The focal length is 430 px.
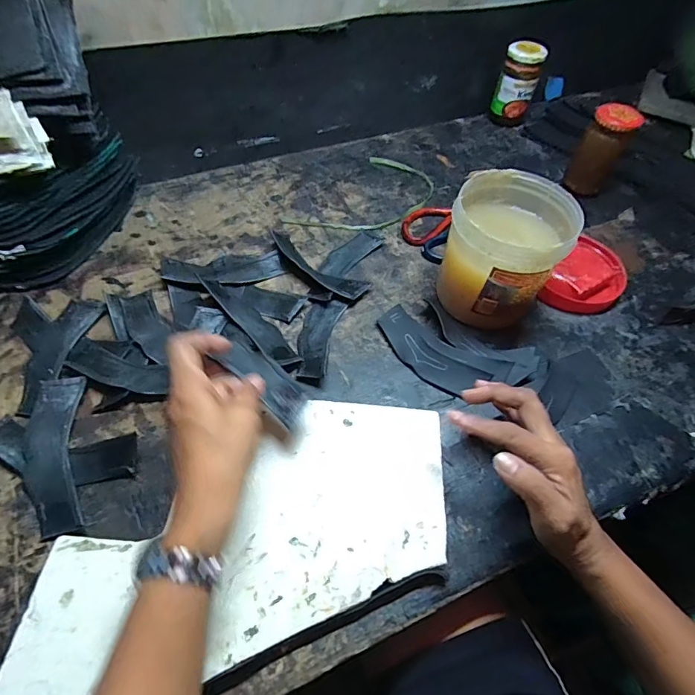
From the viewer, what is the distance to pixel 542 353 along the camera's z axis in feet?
1.55

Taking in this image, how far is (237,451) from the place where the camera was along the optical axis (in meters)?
0.28

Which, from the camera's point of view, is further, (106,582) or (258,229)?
(258,229)

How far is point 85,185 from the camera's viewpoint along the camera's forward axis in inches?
19.68

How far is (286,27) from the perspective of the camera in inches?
22.75

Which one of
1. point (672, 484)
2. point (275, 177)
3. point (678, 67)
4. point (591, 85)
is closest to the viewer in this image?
point (672, 484)

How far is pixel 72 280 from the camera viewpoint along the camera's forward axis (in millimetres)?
505

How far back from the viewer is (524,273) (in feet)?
1.33

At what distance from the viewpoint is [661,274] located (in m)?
0.56

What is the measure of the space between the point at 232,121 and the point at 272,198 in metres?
0.15

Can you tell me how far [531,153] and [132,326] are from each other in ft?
2.15

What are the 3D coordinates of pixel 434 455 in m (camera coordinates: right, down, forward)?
(0.077, 0.095, 0.382)

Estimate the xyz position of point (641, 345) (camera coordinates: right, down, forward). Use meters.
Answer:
(0.335, -0.002, 0.491)

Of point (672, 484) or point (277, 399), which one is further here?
point (672, 484)

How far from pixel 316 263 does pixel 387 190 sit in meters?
0.18

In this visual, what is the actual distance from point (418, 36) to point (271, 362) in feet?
1.94

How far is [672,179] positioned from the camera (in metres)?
0.66

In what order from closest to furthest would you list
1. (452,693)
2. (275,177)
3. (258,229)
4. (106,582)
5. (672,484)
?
(106,582) < (452,693) < (672,484) < (258,229) < (275,177)

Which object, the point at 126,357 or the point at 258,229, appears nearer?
the point at 126,357

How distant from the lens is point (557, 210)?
438 mm

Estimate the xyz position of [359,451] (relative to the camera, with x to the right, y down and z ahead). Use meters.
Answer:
(0.011, 0.092, 0.381)

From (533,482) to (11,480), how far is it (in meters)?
0.42

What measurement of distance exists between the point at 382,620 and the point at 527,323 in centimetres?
33.9
